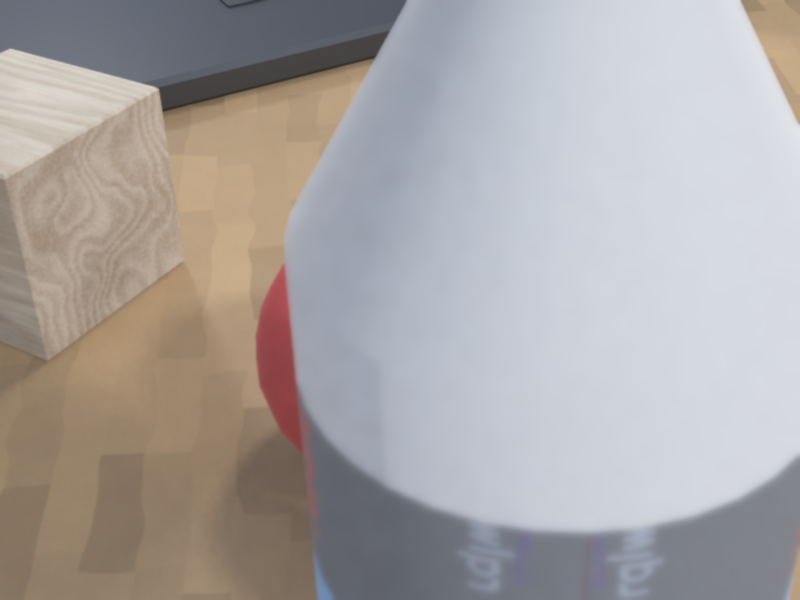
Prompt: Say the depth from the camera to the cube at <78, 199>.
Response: ~31.1 cm.

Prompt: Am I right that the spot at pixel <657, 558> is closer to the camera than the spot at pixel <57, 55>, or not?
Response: Yep.

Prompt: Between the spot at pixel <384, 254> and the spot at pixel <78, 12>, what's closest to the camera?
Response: The spot at pixel <384, 254>.

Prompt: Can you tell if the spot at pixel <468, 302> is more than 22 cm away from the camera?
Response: Nope.

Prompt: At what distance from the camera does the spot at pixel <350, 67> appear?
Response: ~45.6 cm.

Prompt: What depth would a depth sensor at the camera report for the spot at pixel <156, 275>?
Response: ~34.5 cm.

